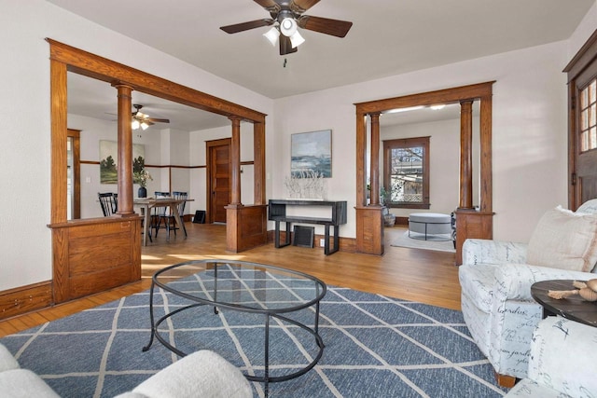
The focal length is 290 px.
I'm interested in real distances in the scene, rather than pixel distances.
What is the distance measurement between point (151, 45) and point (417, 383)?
13.2 ft

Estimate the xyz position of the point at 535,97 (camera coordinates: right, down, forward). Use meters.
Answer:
(2.80, -1.20, 3.48)

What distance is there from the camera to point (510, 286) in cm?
141

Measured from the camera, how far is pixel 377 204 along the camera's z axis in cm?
455

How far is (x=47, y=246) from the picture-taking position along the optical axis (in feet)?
8.41

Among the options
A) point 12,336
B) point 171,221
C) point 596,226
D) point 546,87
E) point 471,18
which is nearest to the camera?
point 596,226

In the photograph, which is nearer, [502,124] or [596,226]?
[596,226]

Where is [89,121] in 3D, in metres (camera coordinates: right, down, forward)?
(-4.71, -1.74, 6.63)

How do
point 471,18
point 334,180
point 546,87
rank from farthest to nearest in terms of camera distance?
point 334,180 > point 546,87 > point 471,18

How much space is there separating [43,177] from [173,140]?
5806mm

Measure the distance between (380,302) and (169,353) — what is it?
1712mm

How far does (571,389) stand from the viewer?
867 mm

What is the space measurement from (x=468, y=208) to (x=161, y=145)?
24.6 feet

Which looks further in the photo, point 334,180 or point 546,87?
point 334,180

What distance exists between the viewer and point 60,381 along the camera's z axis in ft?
5.02

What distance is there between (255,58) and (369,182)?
2.62 m

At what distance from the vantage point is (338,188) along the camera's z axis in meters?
4.89

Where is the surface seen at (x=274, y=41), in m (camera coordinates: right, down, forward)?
(-0.21, -1.36, 2.55)

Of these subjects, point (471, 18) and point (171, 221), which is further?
point (171, 221)

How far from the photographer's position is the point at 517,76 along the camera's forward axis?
357 cm

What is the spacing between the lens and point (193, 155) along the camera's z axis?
334 inches

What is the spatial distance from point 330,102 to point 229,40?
6.87 ft

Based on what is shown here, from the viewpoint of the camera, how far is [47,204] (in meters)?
2.57
